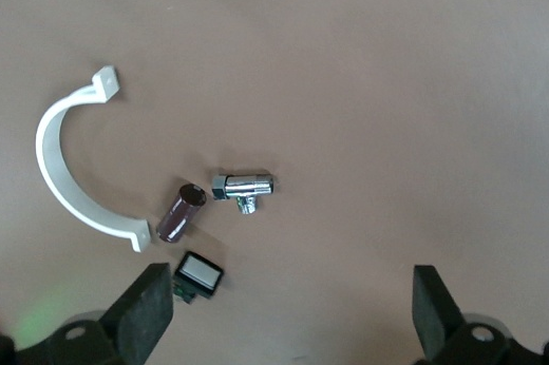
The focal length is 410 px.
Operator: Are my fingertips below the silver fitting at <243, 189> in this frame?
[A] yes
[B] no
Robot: A
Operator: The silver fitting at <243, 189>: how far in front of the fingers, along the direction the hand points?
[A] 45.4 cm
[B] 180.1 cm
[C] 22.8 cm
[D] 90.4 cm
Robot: C
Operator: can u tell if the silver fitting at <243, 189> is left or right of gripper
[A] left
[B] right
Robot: A
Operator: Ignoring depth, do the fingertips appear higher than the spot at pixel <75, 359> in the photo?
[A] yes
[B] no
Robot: A
